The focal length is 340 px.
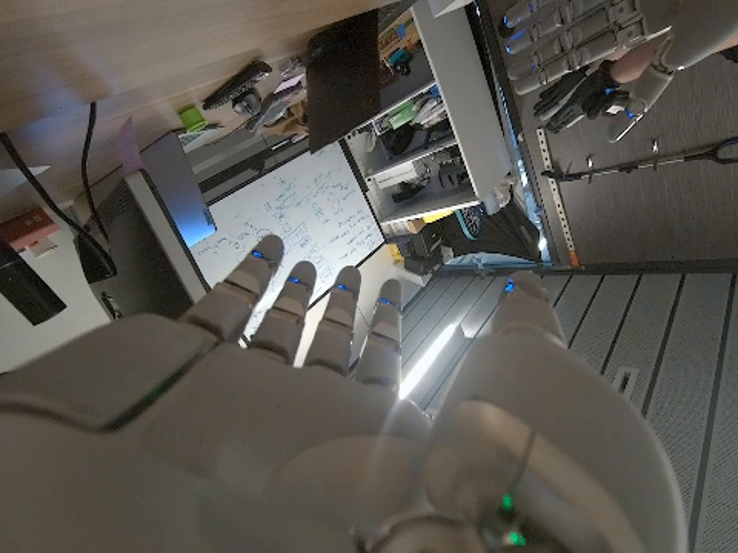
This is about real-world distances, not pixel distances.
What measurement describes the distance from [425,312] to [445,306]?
16.2 centimetres

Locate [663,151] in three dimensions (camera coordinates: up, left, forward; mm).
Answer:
(526, -1342, 1479)

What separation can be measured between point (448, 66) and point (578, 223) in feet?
3.586

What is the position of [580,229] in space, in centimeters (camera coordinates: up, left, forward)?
(25.1, -123.6, 191.5)

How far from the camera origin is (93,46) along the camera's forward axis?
310 millimetres

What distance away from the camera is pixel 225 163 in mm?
1826

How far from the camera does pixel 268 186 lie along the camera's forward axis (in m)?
1.934

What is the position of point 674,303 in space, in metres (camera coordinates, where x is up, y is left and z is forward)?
(-0.119, -1.456, 1.530)

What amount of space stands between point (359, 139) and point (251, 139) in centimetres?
72.5

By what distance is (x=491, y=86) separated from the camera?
1.806 metres

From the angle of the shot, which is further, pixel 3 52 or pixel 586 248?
pixel 586 248

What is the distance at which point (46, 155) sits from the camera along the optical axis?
1.830 feet

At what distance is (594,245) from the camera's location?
1.909 meters

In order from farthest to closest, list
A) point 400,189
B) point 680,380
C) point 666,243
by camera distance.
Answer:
point 400,189, point 666,243, point 680,380

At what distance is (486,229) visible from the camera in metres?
2.215

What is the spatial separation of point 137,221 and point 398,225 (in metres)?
1.990

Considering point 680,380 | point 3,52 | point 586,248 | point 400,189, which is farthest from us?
point 400,189

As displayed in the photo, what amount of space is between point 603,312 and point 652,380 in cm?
45.8

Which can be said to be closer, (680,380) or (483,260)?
(680,380)

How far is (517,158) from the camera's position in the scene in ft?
6.379

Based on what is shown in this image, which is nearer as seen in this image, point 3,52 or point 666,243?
point 3,52

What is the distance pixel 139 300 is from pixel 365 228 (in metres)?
1.784

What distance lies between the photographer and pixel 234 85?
0.707 metres
